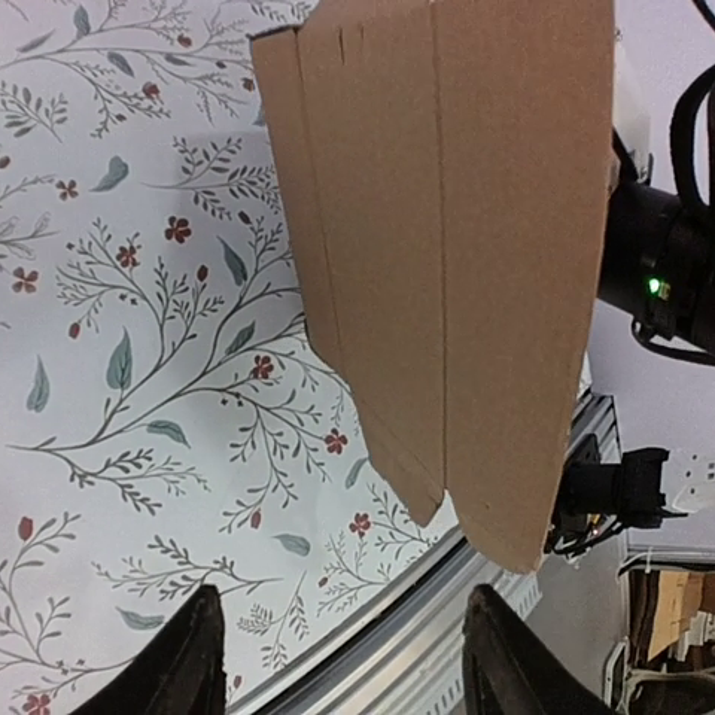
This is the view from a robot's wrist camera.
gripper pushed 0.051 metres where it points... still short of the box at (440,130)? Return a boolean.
true
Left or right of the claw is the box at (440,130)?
right
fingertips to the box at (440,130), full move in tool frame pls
right 0.027 metres, up 0.087 metres, forward 0.086 metres
